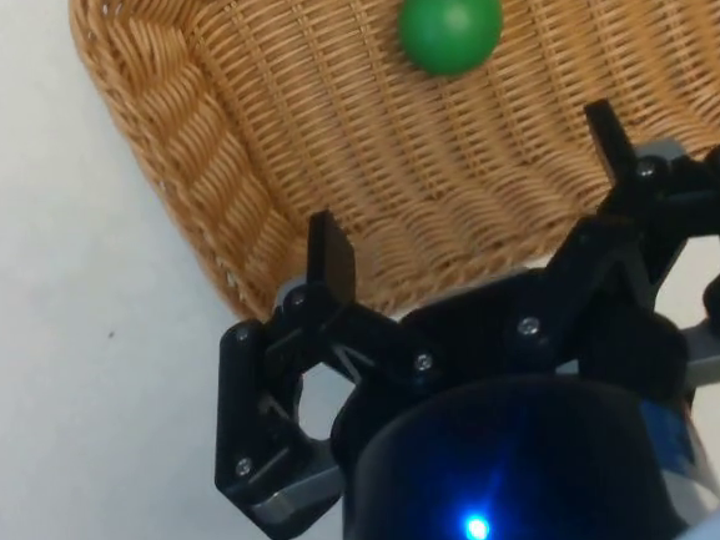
[request] How do the surface at (110, 60) and the surface at (373, 69) compare, which is closer to the camera?
[reply] The surface at (110, 60)
[request] How much distance separates the camera from the wicker basket seen at (194, 168)?
[reply] 33.7 cm
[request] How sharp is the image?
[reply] The image is slightly soft, but the main objects are easy to make out.
[request] How far from the wicker basket seen at (194, 168) is the surface at (110, 60)?
[reply] 5.6 cm
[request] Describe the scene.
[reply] A black robot gripper with open fingers reaches over the edge of a brown woven basket. A round green object is inside the basket, which rests on a pale surface. A bright blue light glows on the gripper's body.
[request] How much distance separates the camera from the green ball seen at (451, 20)?
[reply] 33.2 cm
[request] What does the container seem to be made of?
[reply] Woven wicker or a similar material
